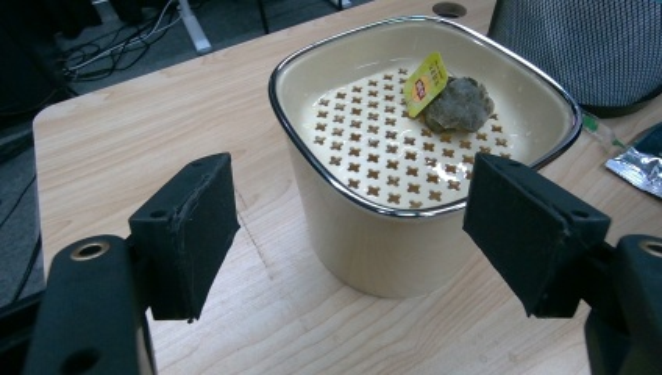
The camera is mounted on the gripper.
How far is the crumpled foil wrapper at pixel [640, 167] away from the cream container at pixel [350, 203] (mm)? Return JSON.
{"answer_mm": 308}
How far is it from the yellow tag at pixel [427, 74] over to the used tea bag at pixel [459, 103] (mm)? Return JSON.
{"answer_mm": 28}
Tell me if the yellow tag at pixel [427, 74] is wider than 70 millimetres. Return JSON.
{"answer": false}
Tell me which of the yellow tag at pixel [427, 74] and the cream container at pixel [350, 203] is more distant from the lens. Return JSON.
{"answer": "yellow tag"}
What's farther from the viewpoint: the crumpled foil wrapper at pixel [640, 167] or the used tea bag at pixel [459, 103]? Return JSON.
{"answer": "crumpled foil wrapper"}
